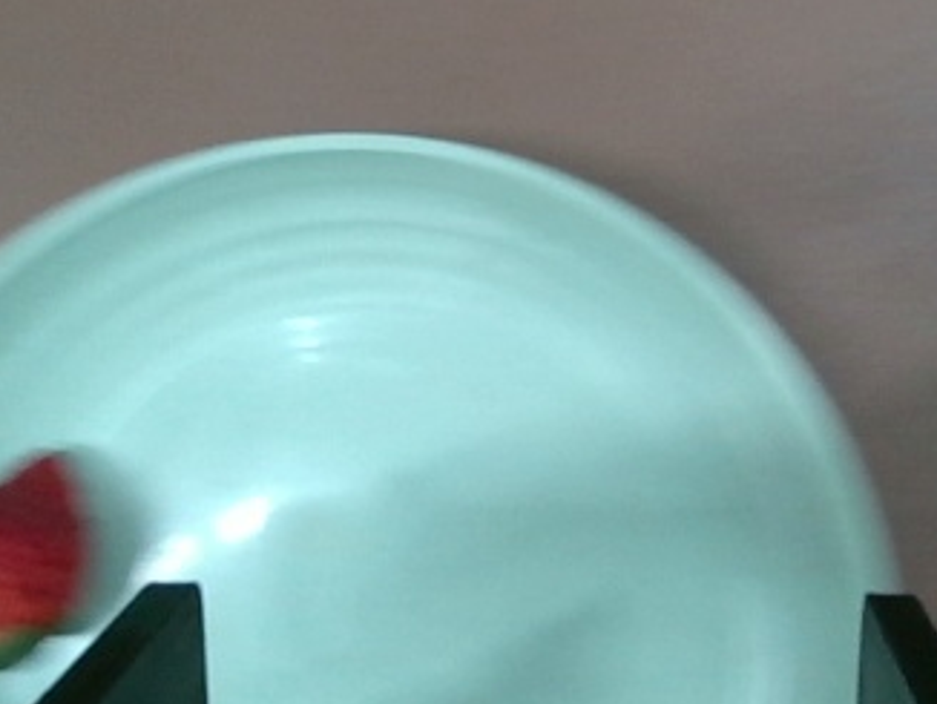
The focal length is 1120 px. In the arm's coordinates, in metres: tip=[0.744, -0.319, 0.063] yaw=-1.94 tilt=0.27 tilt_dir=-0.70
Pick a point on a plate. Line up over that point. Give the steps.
Plate: pixel (501, 487)
Spot straight below the gripper: (528, 593)
Offset right in the picture ~ -0.005 m
Offset up in the picture ~ 0.021 m
Picture right, in the arm's axes = (cos(yaw), sin(yaw)) = (cos(-1.94), sin(-1.94)) = (-0.361, -0.933)
Picture up, in the arm's axes = (-sin(yaw), cos(yaw)) = (0.933, -0.361)
Move = offset right * picture right + offset up * picture up = -0.005 * (-0.361, -0.933) + 0.021 * (0.933, -0.361) = (0.021, -0.003) m
New position = tip + move = (0.744, -0.319) + (0.021, -0.003) = (0.765, -0.322) m
Length of the move = sqrt(0.021**2 + (-0.003)**2) = 0.021 m
Lined up to begin with (within 0.02 m)? 0.021 >= 0.02, so no
